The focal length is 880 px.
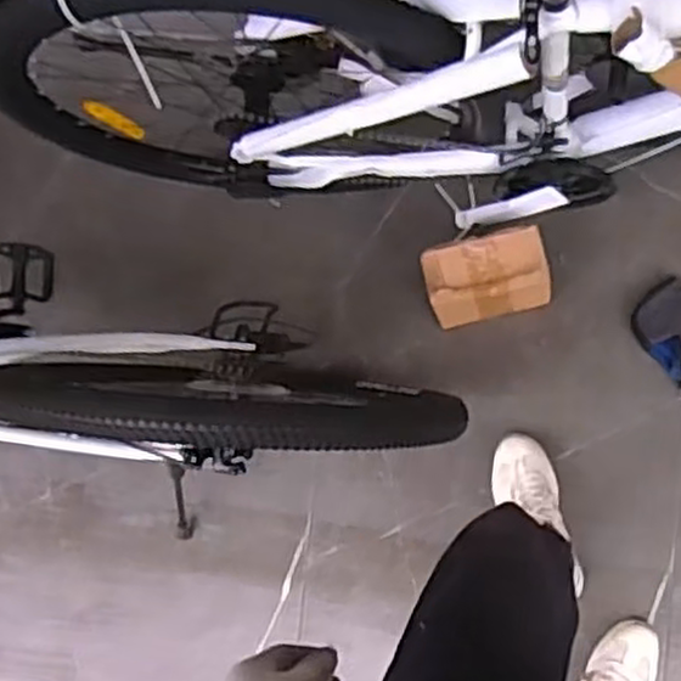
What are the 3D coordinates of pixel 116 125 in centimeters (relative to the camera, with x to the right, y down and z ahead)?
(-29.3, -28.5, 130.6)

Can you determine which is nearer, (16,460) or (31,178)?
(16,460)

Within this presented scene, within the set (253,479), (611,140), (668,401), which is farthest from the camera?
(253,479)

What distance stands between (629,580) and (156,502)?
0.777 meters

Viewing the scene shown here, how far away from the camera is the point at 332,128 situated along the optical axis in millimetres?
1115

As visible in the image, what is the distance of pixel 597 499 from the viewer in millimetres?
1359

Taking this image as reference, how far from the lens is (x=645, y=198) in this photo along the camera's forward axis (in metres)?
1.381

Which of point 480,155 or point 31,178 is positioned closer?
point 480,155

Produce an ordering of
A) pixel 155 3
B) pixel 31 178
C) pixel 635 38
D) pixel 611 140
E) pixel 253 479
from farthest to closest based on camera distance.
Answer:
pixel 31 178 > pixel 253 479 > pixel 611 140 > pixel 155 3 > pixel 635 38

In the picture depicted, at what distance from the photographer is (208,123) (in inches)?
50.89

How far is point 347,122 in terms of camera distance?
3.589 ft

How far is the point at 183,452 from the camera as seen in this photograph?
1141 millimetres

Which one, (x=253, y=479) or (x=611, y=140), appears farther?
(x=253, y=479)

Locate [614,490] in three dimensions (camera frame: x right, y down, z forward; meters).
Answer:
(0.440, 0.241, 1.355)

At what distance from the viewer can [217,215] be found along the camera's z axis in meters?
1.507

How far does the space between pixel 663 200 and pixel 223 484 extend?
2.798ft

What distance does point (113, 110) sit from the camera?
50.77 inches

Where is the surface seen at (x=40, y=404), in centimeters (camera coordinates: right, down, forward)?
(-35.3, 8.2, 114.3)

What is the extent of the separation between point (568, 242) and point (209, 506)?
733mm

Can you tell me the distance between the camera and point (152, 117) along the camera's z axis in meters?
1.309

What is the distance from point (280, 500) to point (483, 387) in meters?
0.383

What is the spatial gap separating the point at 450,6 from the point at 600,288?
0.575 meters

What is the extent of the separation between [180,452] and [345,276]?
20.28 inches
